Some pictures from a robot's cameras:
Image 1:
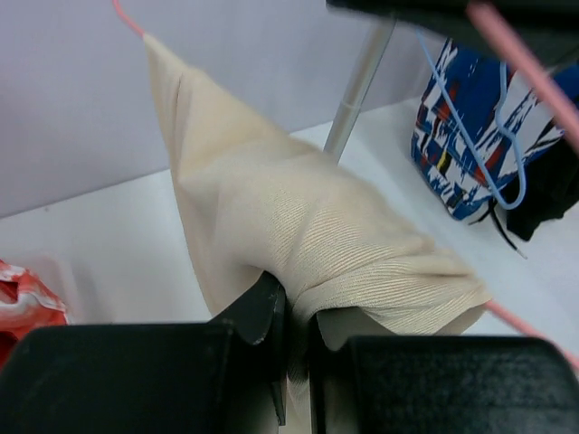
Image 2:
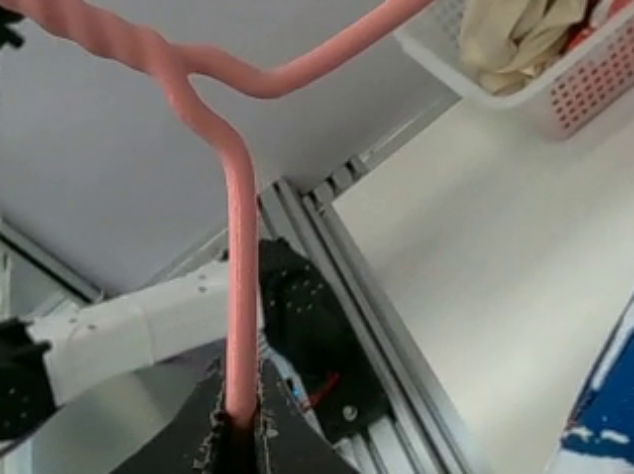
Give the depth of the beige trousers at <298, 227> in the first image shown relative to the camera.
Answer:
11.1cm
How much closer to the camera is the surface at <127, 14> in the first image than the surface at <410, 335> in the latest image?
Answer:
32.8cm
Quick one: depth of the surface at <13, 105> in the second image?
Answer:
87.3cm
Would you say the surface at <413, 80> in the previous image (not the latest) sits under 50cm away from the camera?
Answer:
Nope
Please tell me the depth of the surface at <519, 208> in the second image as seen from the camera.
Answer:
77.2cm
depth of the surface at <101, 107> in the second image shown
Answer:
90.8cm
